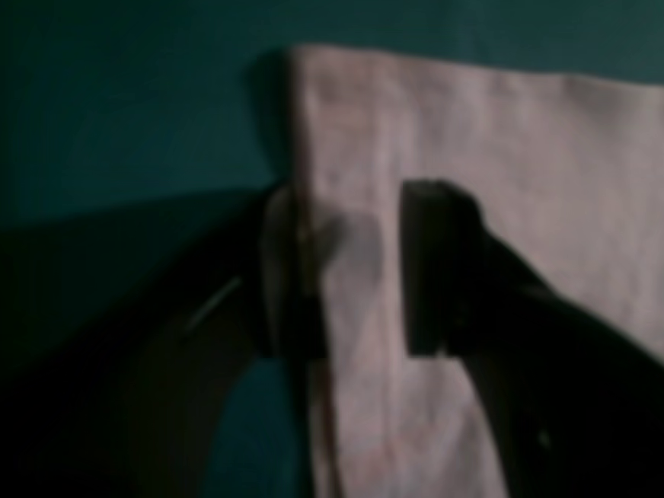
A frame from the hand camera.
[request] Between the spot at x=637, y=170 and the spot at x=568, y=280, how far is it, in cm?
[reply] 5.6 cm
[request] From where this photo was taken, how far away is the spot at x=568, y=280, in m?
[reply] 0.166 m
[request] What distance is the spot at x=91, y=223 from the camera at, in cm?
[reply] 10.5 cm
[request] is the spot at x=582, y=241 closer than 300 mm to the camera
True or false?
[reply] True
